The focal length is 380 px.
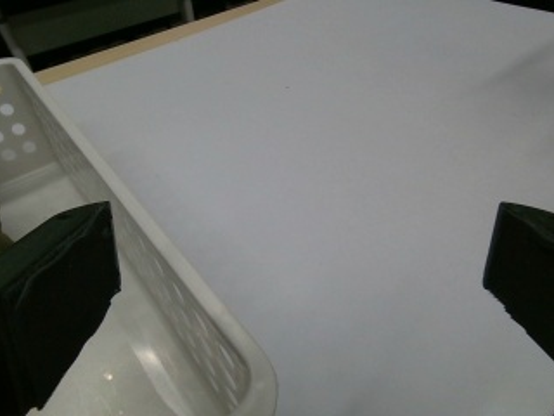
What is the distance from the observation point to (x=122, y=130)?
0.340 m

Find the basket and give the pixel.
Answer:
(193, 319)

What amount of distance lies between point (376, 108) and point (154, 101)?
0.712ft

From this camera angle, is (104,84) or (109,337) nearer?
(109,337)

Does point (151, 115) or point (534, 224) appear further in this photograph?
point (151, 115)

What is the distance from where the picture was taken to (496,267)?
0.281 feet

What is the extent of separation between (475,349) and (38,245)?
0.636 feet

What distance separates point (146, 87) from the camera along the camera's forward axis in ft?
1.302

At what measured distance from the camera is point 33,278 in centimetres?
6.1

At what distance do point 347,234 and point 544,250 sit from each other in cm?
16.9

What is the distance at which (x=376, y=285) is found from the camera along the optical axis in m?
0.214

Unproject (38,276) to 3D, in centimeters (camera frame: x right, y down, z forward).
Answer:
(-4.0, 1.1, 6.2)

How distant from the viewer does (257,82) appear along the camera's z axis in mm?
394

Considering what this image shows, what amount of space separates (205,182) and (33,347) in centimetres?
22.8

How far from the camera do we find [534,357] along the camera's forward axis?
7.11 inches

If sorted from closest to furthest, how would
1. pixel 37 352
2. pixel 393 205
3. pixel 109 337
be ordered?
1. pixel 37 352
2. pixel 109 337
3. pixel 393 205

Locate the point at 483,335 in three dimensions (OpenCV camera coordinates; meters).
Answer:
(0.105, 0.064, 0.190)

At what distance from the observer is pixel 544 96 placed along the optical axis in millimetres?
351
